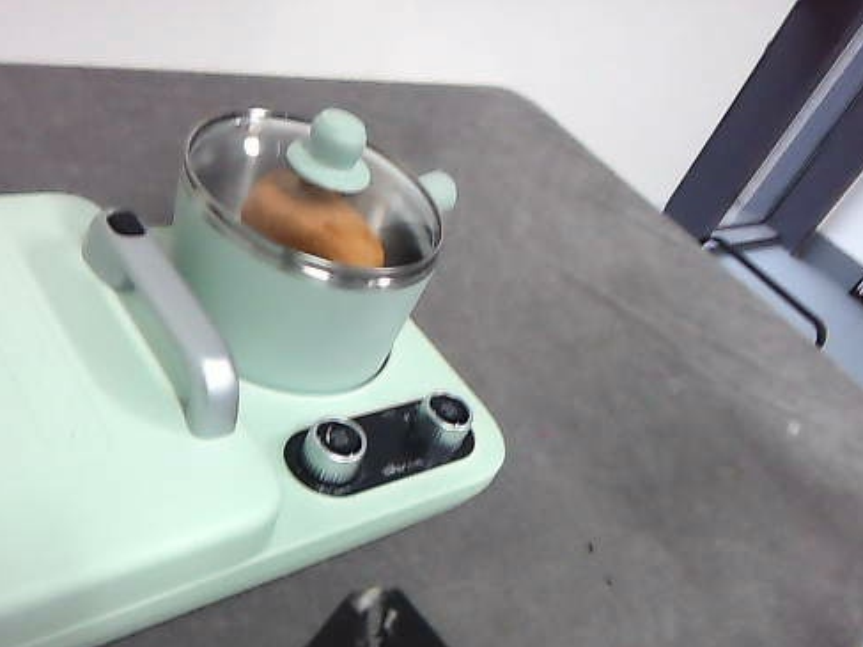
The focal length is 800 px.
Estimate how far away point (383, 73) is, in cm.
100.3
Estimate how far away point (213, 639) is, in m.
0.414
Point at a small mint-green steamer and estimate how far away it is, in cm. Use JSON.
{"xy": [312, 325], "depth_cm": 43.7}
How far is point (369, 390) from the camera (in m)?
0.499
